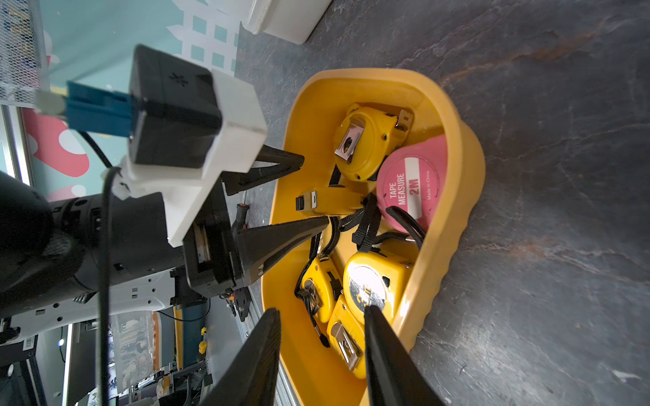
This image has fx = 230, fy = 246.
The pink rounded tape measure sits 0.108 metres from the gripper's fingertips.
